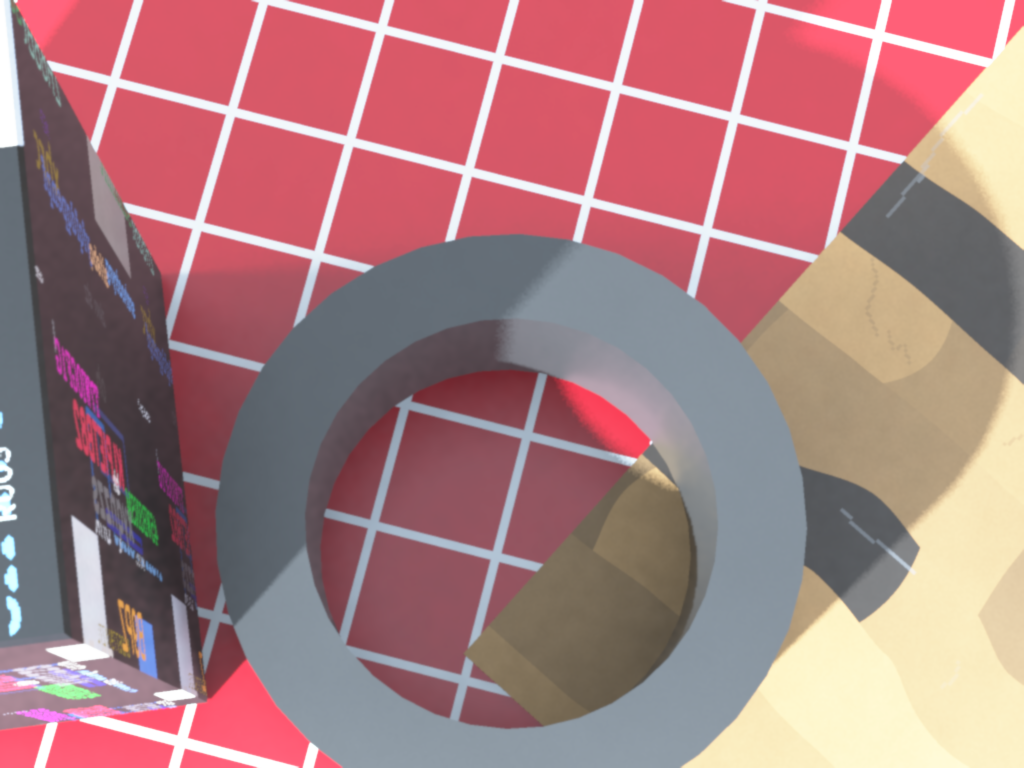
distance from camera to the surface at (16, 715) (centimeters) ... 40.7
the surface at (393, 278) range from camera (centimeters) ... 41.2
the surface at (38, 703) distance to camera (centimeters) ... 38.5
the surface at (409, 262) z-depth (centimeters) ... 41.3
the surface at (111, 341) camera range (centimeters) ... 36.4
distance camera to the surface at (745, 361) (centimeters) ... 41.1
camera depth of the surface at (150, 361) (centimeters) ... 41.9
